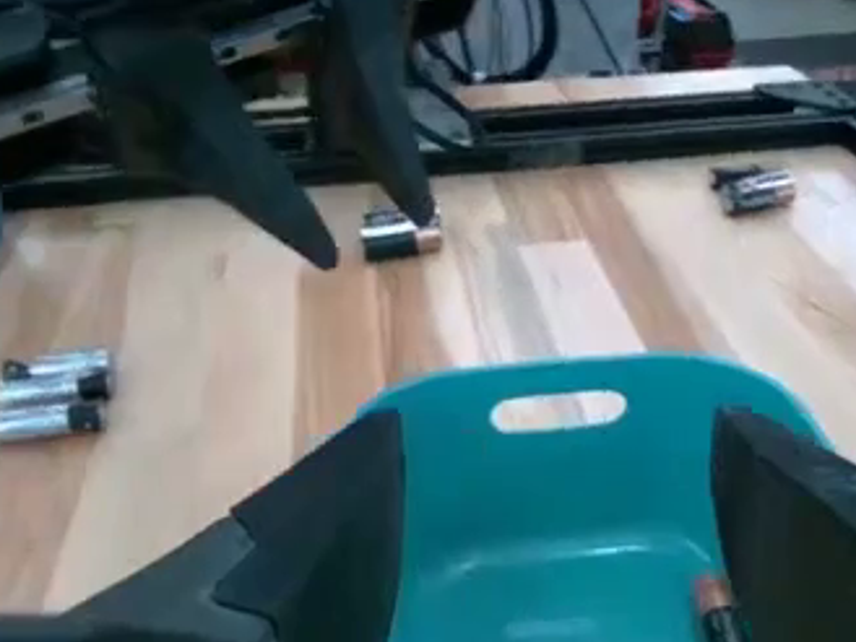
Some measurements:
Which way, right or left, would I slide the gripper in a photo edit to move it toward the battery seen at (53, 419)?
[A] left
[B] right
[A]
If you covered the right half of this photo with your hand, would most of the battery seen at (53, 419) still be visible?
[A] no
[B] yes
[B]
